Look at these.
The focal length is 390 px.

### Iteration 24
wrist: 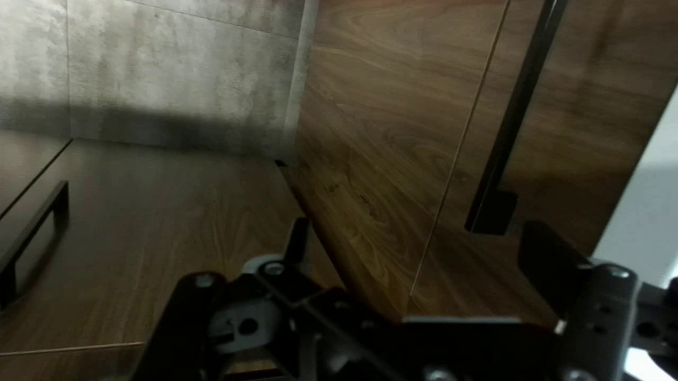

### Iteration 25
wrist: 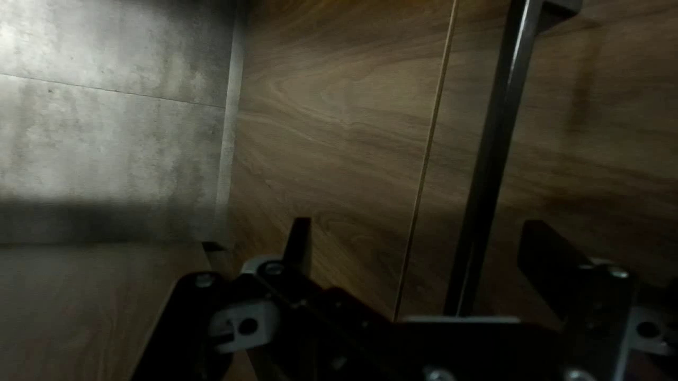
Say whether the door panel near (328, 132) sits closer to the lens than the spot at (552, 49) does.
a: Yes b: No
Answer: b
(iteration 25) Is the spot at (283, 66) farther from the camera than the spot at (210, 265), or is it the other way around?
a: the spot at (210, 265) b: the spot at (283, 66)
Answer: a
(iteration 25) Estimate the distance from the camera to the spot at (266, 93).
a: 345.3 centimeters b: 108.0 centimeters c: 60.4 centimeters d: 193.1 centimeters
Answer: c
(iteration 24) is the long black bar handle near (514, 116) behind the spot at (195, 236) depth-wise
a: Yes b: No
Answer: b
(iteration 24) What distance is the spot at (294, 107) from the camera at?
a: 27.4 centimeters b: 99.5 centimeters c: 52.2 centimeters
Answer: b
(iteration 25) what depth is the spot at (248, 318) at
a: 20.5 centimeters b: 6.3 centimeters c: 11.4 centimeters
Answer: c
